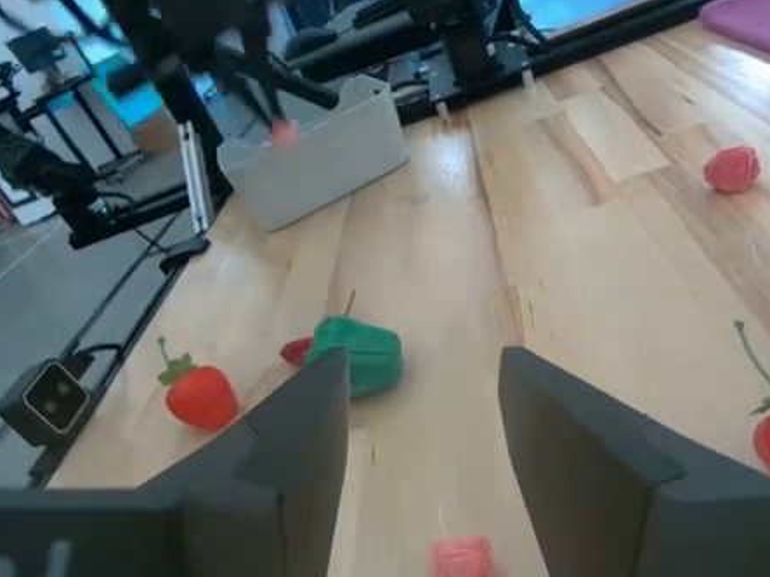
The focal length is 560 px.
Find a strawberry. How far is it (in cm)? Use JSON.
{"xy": [200, 401], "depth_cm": 35.2}
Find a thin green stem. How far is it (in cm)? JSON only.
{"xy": [739, 324], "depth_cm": 27.0}
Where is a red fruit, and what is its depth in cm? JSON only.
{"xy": [292, 352], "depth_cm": 37.8}
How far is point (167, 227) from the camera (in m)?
0.717
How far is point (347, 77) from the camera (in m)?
1.108
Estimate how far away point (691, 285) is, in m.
0.304
